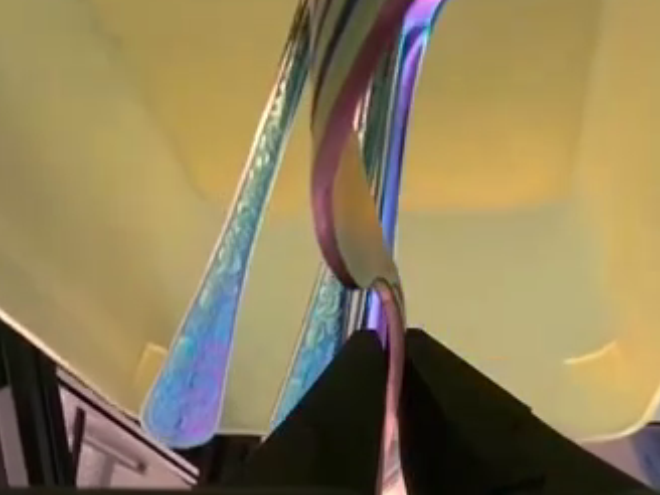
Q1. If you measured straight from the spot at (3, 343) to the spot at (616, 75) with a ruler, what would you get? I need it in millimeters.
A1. 166 millimeters.

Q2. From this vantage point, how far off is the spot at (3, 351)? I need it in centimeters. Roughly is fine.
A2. 17 centimeters.

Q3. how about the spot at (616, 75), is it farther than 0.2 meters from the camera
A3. No.

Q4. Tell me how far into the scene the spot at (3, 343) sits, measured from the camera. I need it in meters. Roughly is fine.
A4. 0.17 meters.

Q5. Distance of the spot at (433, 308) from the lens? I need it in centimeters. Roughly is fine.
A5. 18 centimeters.

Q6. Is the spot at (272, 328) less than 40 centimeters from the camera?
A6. Yes.

